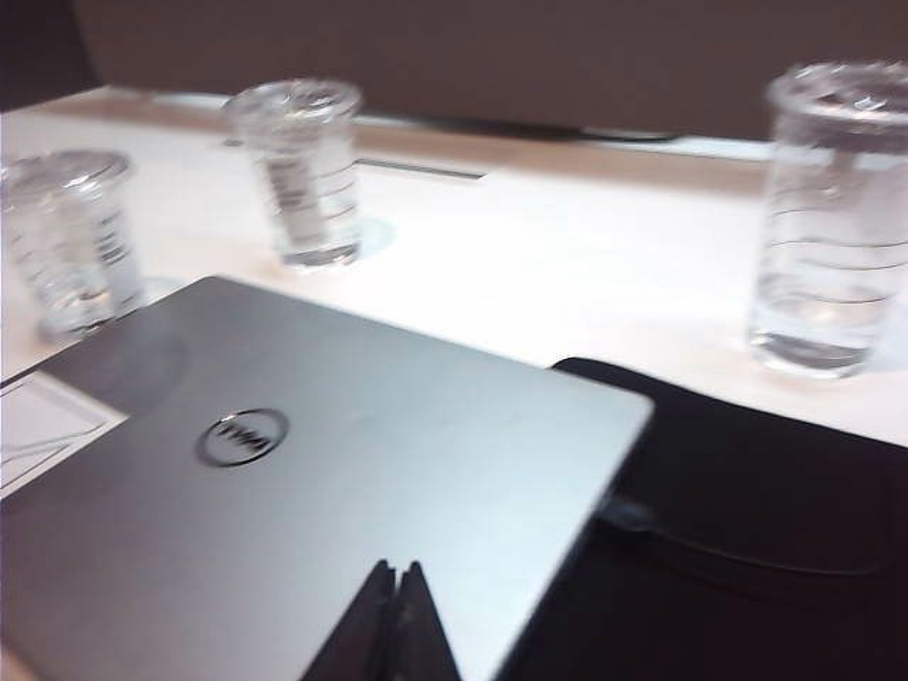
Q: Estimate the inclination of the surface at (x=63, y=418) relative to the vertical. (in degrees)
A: roughly 88 deg
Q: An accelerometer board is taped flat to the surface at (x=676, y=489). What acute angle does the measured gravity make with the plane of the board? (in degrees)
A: roughly 89 deg
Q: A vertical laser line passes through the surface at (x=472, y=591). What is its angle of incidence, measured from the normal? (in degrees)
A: roughly 1 deg
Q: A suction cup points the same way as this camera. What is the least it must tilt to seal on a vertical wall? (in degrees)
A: roughly 33 deg
